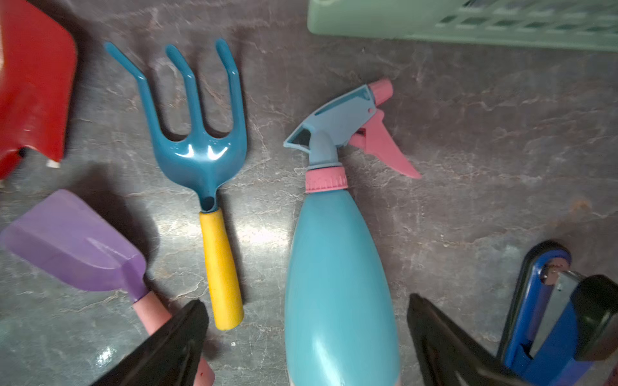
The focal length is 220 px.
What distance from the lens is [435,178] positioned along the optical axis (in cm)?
18.9

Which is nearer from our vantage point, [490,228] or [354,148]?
[354,148]

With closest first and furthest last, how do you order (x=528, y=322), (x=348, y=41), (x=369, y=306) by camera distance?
(x=369, y=306), (x=348, y=41), (x=528, y=322)

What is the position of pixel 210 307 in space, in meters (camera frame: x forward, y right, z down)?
(0.211, -0.092, 0.108)

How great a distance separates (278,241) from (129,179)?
132 mm

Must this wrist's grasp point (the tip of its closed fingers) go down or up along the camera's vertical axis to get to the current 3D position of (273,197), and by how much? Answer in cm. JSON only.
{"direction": "up", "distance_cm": 4.4}

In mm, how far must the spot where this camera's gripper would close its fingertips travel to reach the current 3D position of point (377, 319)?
68

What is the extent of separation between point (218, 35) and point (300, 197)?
128 millimetres

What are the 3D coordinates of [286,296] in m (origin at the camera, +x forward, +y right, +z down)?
(0.157, -0.013, 0.073)

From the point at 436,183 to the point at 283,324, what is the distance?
0.194 m

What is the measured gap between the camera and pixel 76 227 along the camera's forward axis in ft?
0.560

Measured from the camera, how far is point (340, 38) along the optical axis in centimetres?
15.8

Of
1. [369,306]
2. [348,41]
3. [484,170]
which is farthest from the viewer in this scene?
[484,170]

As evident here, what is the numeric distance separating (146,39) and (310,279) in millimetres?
193

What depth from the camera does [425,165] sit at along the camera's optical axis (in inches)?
7.31

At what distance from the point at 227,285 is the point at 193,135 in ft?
0.386

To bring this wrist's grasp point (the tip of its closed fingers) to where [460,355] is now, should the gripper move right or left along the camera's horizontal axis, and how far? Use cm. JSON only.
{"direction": "right", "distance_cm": 4.7}

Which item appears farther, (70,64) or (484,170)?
(484,170)

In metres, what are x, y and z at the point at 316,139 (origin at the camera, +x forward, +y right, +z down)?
(0.159, 0.009, -0.034)

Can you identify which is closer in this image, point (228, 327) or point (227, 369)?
point (228, 327)

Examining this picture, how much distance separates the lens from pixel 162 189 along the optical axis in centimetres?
18.0

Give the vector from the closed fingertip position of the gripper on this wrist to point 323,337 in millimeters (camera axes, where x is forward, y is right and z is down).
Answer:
(38, 11, 35)

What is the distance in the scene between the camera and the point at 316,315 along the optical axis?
0.137 meters

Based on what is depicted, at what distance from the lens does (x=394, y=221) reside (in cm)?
19.7

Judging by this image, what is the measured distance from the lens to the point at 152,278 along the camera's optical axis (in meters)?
0.200

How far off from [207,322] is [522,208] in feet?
0.883

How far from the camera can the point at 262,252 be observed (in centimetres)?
19.8
